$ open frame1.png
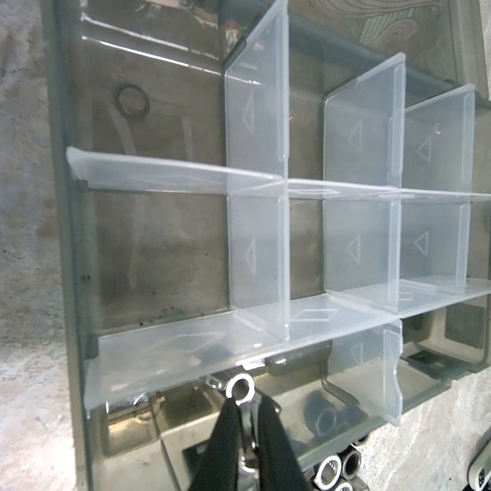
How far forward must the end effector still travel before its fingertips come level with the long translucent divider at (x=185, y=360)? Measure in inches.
Looking down the gripper's axis, the fingertips are behind the long translucent divider at (x=185, y=360) by 0.5 inches.
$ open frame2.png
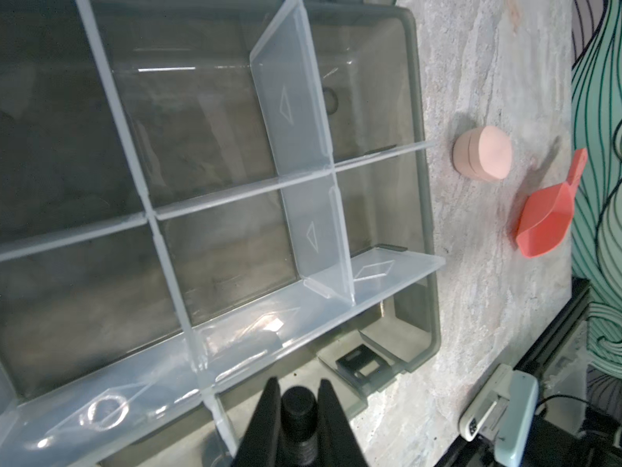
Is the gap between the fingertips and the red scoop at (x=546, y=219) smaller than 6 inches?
No
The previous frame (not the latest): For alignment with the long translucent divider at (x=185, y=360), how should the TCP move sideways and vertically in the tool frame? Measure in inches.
For the TCP to aim directly at the long translucent divider at (x=185, y=360), the required in-plane correction is 0.9 inches left and 0.3 inches up.
